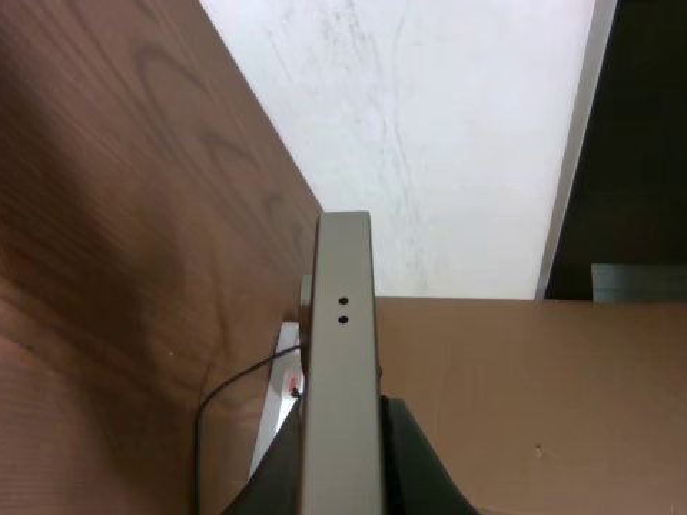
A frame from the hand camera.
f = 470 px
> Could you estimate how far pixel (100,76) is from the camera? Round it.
Close to 34 centimeters.
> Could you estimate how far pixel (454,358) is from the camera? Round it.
Close to 99 centimeters.
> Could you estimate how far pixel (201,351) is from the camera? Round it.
Close to 47 centimeters.
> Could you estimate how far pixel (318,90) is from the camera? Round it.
Close to 53 centimeters.
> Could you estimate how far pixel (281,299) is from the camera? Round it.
Close to 64 centimeters.
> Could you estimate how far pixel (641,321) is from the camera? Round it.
Close to 91 centimeters.
